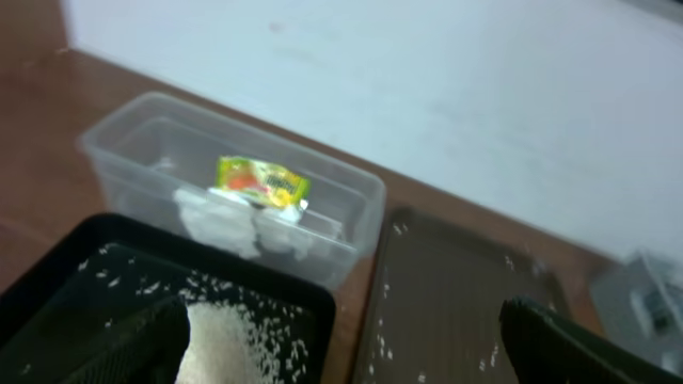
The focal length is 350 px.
How much approach distance remains between the fingertips and the black tray seen at x=145, y=256? Answer in millimetres. Return JSON.
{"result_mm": 236}
teleop check: sideways distance from claw to the black tray seen at x=145, y=256? Answer in millimetres. Return JSON. Count right as positive.
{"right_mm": -217}
